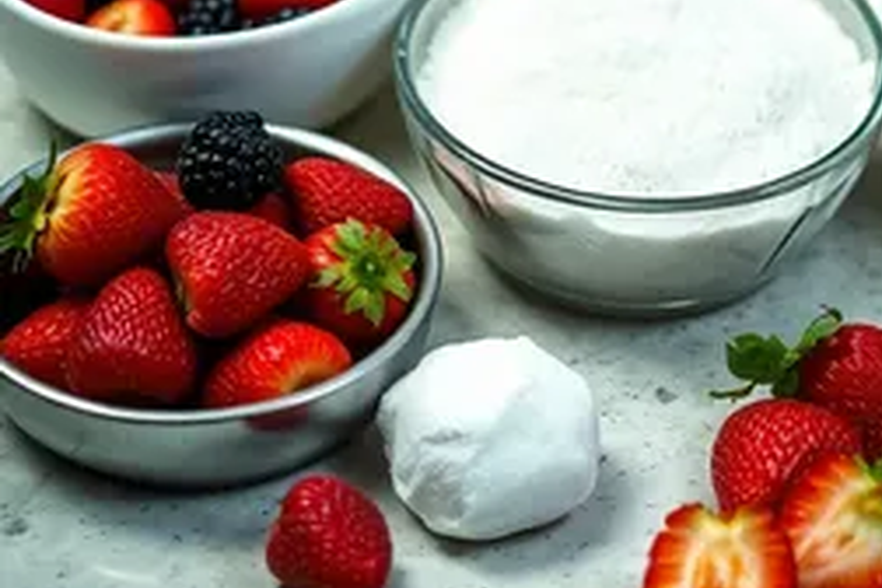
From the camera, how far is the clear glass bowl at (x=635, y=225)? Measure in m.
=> 0.987m.
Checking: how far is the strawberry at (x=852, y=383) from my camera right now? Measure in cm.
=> 95.6cm.
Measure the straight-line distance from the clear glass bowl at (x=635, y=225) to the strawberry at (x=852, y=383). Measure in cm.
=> 6.9cm.
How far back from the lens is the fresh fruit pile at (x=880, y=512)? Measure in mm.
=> 917mm.
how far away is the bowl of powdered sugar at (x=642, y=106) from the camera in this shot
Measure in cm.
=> 101.2cm.
